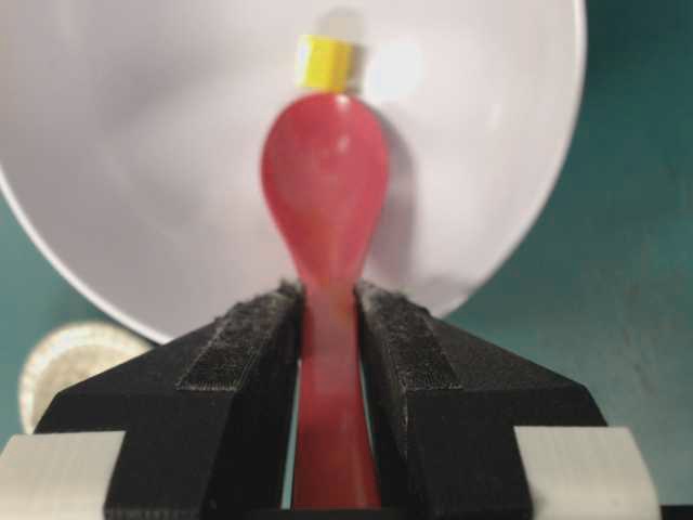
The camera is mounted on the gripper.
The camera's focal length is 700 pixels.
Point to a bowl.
(142, 163)
